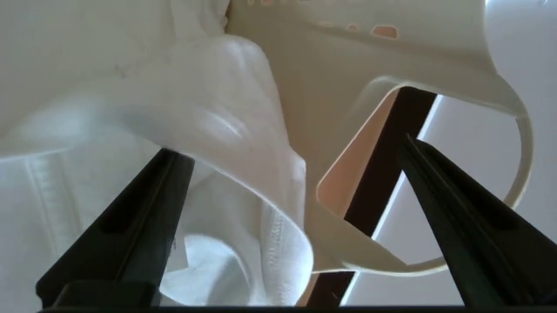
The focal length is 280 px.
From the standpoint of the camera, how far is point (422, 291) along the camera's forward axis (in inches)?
23.28

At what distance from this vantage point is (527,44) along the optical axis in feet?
1.673

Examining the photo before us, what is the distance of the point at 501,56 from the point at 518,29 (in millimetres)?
52

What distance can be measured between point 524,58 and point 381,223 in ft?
1.420

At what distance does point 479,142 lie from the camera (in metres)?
0.546

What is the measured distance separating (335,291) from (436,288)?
25.6 cm

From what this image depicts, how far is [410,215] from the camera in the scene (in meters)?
0.634

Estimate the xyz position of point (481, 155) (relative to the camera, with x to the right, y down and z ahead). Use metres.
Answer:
(0.397, -0.008, 0.539)

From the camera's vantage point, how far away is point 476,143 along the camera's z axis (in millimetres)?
549

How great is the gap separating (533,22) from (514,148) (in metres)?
0.234

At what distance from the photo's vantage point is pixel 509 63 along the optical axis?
0.527 meters

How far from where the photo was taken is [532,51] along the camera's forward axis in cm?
50.4

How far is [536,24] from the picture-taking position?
50.5 cm

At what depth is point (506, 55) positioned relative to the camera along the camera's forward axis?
53.4 cm

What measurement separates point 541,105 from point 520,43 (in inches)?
5.06

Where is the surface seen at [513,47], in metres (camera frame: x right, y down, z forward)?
(0.449, -0.211, 0.526)

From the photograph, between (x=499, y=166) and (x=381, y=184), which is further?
(x=381, y=184)

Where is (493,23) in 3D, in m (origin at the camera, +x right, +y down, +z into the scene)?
(0.436, -0.273, 0.559)

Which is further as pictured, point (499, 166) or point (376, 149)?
point (376, 149)
